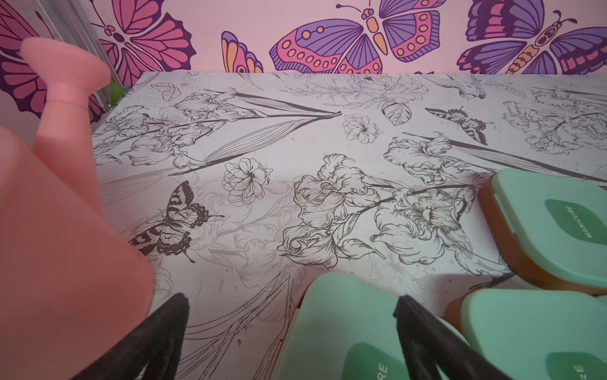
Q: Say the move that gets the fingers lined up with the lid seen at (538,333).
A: 15.4 centimetres right / 4.9 centimetres down
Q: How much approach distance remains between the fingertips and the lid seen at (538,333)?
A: 1.8 centimetres
